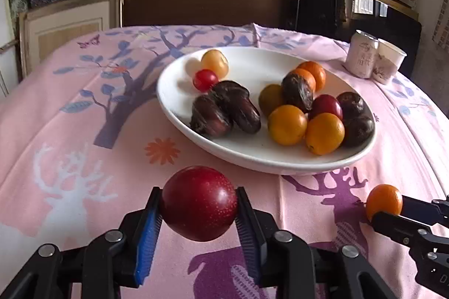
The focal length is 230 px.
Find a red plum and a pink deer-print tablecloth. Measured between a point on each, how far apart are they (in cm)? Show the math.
Red plum: at (199, 203), depth ≈ 9.6 cm
Pink deer-print tablecloth: at (52, 115), depth ≈ 24.4 cm
Difference across the image ≈ 19.1 cm
Depth difference = 24.4 - 9.6 = 14.8 cm
Straight-line distance = √(difference across the image² + depth difference²) = √(19.1² + 14.8²) = 24.2 cm
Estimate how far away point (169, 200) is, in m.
0.101
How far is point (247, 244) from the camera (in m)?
0.086
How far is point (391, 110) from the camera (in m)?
0.280
